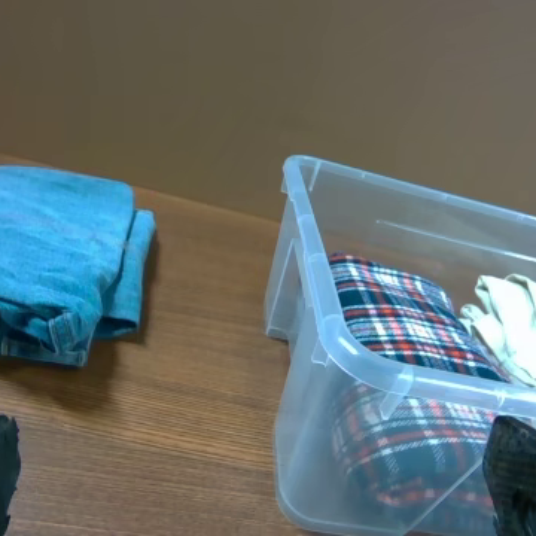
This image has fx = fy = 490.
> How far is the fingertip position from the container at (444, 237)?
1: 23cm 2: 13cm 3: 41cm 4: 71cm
3
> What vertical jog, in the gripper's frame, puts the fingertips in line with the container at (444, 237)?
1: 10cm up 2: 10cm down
2
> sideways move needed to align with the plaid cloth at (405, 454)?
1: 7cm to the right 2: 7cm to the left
1
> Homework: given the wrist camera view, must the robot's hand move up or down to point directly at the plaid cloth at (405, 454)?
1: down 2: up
1
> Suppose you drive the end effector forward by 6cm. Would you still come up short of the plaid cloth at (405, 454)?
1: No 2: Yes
2
